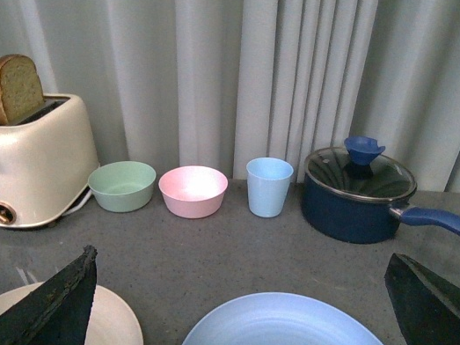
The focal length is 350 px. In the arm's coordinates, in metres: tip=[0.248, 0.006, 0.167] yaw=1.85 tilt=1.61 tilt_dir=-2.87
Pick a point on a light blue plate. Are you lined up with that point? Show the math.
Light blue plate: at (273, 341)
Where the gripper would land if lowered vertically: below the picture
Error right in the picture ≈ 0.054 m
Error up in the picture ≈ 0.179 m
Picture right, in the arm's axes = (cos(yaw), sin(yaw)) = (cos(1.85), sin(1.85)) = (-0.276, 0.961)
Picture up, in the arm's axes = (-sin(yaw), cos(yaw)) = (-0.961, -0.276)
Move = error right × picture right + error up × picture up = 0.054 × (-0.276, 0.961) + 0.179 × (-0.961, -0.276) = (-0.187, 0.002) m
Target = tip + move = (0.248, 0.006) + (-0.187, 0.002) = (0.061, 0.008) m
Distance to move = √((-0.187)² + 0.002²) = 0.187 m
Lined up (within 0.02 m)? 0.187 ≥ 0.02, so no
